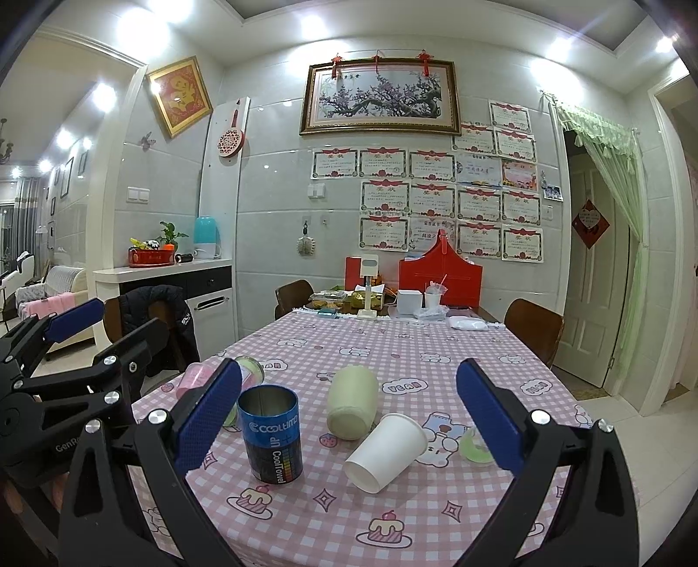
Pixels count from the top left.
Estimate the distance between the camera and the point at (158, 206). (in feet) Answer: About 4.3 feet from the camera.
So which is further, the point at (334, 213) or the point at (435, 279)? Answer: My answer is the point at (334, 213).
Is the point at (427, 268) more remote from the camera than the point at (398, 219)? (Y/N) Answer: N
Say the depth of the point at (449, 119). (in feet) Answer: Roughly 4.2 feet from the viewpoint.
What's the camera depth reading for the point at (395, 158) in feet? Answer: Estimated at 4.6 feet.
